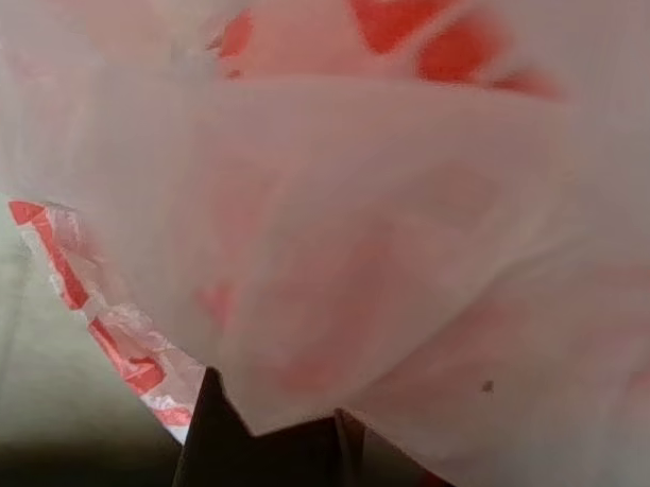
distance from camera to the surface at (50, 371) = 490 mm
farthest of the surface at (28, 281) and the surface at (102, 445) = The surface at (102, 445)
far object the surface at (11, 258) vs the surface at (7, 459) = The surface at (7, 459)
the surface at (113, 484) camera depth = 524 mm
